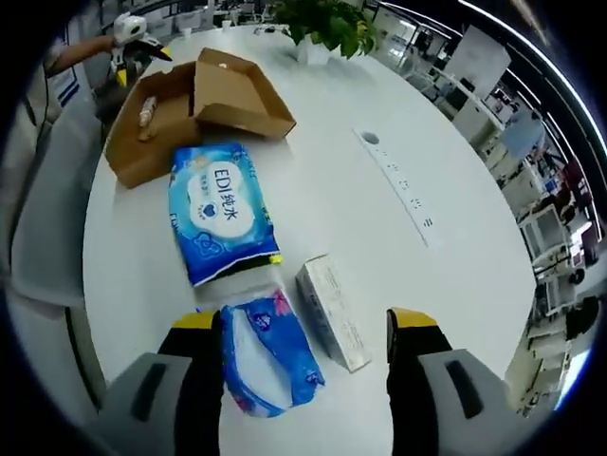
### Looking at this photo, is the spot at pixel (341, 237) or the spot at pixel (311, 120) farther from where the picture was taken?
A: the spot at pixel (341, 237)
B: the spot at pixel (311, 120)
B

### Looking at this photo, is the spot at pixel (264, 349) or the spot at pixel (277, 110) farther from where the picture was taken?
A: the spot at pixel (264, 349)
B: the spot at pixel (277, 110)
B

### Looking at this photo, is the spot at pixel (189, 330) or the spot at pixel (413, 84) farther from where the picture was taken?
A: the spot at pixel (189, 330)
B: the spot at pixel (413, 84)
B

